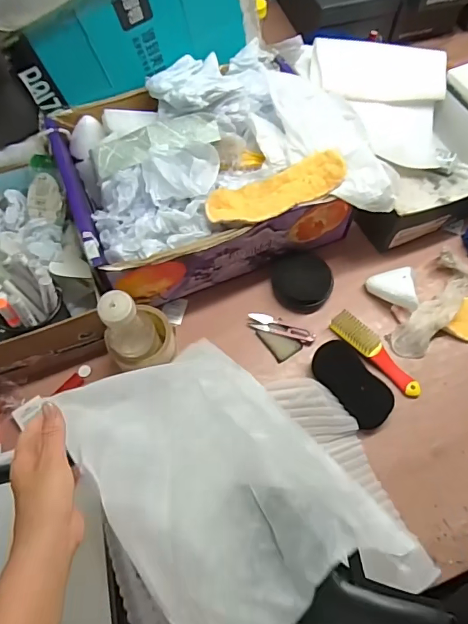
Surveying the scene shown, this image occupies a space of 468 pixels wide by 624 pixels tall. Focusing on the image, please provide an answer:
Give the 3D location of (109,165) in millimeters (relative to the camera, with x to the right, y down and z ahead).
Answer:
(-188, -222, 677)

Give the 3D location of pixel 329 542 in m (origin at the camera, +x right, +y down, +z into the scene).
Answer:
(0.064, 0.155, 0.301)

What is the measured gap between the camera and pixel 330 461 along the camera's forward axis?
407mm

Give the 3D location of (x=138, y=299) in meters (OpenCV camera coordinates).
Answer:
(-0.139, -0.018, 0.652)

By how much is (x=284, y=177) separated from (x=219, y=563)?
1.571 ft

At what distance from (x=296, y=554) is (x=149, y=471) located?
0.154 metres

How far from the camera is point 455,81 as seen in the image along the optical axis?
0.783 meters

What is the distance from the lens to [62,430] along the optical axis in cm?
41.3

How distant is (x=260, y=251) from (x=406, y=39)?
2.320 feet

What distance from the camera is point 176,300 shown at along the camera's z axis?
0.704 metres

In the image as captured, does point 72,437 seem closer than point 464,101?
Yes

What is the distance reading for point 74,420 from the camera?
47.5 cm

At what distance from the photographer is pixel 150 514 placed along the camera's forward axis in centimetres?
36.9

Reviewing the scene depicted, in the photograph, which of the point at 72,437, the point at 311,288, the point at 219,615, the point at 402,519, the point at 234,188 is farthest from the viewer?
the point at 311,288

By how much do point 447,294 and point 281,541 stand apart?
0.512 meters

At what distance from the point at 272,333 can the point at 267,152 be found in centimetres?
26.5

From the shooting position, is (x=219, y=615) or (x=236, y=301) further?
(x=236, y=301)

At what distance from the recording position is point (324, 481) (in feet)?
1.209

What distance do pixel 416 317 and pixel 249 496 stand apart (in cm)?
43.2

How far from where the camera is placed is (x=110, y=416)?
1.517ft

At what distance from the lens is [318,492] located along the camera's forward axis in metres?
0.347

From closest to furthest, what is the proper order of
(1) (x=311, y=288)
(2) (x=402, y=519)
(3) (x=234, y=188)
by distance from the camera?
1. (2) (x=402, y=519)
2. (3) (x=234, y=188)
3. (1) (x=311, y=288)

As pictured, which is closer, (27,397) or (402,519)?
(402,519)
